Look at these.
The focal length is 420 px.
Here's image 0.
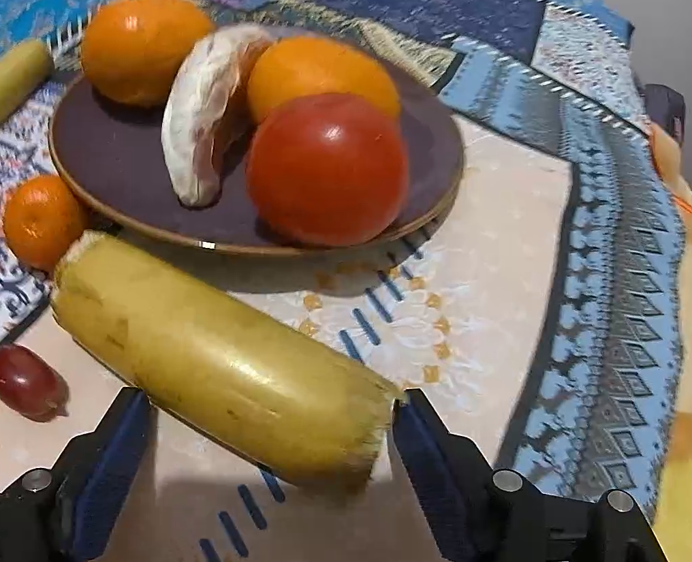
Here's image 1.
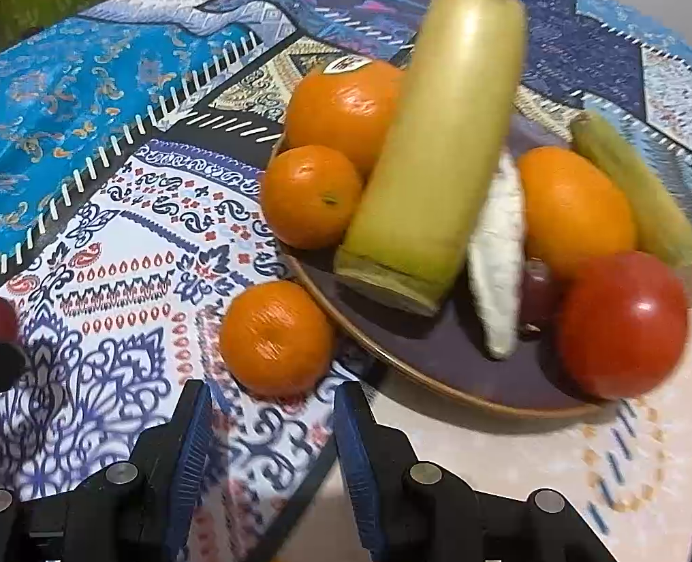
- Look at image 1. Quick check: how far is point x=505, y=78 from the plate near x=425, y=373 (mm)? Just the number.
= 92
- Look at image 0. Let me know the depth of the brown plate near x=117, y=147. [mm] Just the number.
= 156
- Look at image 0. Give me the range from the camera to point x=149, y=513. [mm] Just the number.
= 96
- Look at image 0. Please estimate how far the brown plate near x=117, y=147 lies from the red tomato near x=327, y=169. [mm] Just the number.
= 107
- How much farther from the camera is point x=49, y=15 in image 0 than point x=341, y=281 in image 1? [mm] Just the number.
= 90
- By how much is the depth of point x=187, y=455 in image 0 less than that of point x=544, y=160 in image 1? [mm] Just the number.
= 36
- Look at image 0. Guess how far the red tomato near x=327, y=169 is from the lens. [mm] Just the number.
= 109
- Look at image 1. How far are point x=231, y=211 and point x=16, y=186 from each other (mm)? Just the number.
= 139
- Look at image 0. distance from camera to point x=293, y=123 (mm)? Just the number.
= 112
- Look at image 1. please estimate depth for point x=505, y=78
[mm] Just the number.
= 112
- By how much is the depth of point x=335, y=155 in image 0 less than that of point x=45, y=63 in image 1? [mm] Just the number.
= 110
